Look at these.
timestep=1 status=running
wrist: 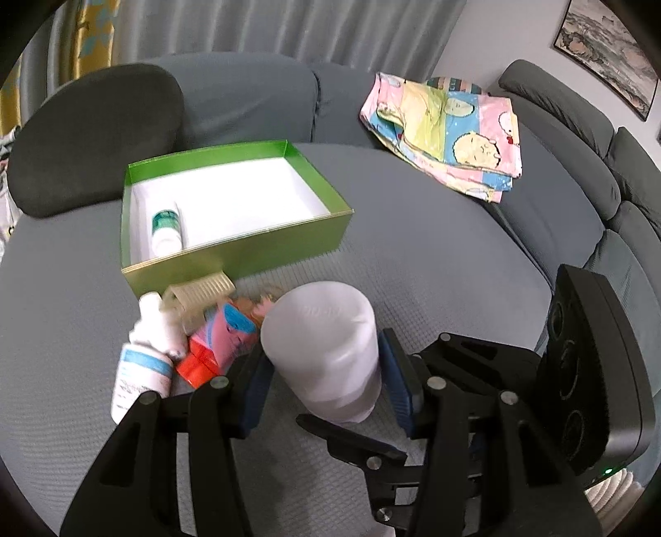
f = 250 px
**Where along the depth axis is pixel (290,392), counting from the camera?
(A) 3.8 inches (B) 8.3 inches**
B

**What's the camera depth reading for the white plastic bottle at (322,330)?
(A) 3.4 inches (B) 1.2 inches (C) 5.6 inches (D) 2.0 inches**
A

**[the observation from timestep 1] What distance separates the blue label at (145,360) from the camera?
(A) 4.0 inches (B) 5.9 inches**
B

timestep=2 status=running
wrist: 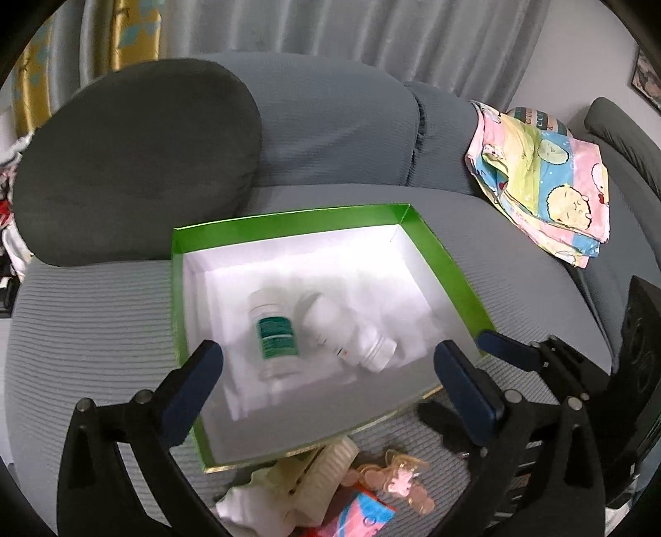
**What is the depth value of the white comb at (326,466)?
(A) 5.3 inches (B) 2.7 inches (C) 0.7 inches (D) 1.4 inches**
A

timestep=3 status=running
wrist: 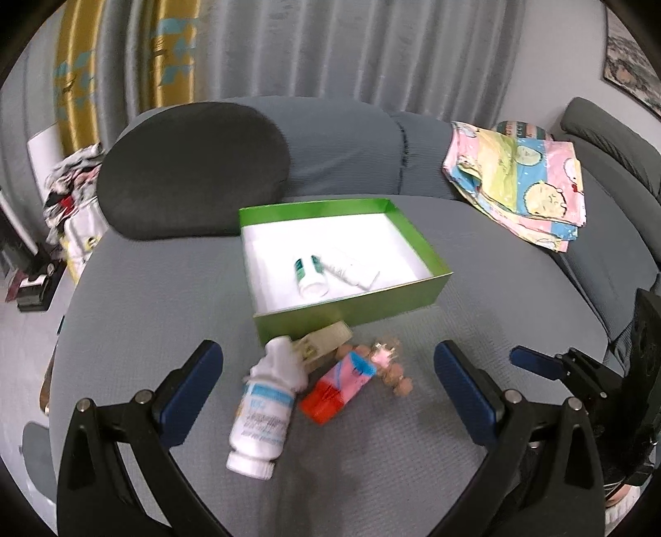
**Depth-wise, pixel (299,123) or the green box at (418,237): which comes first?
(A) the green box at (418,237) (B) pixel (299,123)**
A

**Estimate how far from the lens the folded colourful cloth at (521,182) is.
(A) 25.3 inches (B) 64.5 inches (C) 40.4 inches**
A

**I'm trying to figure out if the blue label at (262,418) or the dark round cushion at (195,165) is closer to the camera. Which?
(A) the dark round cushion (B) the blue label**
B

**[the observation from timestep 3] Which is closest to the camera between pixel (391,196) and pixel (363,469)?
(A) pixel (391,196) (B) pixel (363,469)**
B

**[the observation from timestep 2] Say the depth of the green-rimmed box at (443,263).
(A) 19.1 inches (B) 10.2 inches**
B

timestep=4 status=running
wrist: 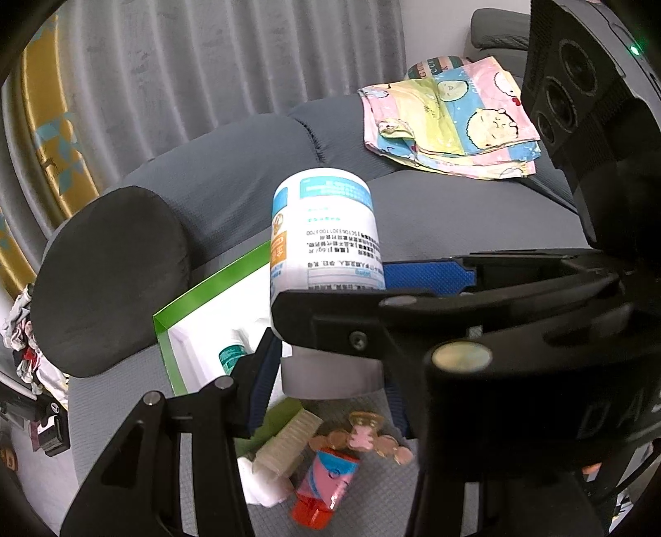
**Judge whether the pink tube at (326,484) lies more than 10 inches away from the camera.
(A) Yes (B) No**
B

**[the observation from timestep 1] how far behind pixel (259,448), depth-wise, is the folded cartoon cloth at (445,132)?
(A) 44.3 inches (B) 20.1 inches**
B

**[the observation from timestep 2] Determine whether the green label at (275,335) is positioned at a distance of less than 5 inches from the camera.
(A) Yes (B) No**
B

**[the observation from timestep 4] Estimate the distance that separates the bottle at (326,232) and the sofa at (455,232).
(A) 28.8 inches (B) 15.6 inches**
B

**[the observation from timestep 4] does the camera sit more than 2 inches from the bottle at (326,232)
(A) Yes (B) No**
A

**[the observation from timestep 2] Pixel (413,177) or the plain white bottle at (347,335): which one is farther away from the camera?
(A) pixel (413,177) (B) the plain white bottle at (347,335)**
A

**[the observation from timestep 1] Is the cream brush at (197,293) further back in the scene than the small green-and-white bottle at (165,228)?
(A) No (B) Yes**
A

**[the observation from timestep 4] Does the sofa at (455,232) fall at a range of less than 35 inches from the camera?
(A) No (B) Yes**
B

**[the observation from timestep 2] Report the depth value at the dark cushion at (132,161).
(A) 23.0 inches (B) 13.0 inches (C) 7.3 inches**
C

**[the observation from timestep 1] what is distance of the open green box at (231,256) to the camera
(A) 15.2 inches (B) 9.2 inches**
B

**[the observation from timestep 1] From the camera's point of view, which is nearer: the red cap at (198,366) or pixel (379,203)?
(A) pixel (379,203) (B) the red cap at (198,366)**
B

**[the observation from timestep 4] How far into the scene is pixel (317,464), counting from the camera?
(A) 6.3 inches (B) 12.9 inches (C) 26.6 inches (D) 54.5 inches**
A

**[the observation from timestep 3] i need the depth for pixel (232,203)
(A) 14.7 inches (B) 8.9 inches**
A

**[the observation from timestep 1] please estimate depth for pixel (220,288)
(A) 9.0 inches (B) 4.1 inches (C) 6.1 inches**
A

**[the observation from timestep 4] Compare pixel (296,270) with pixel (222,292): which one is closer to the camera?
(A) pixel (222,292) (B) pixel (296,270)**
B

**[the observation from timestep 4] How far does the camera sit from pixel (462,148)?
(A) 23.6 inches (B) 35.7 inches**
A

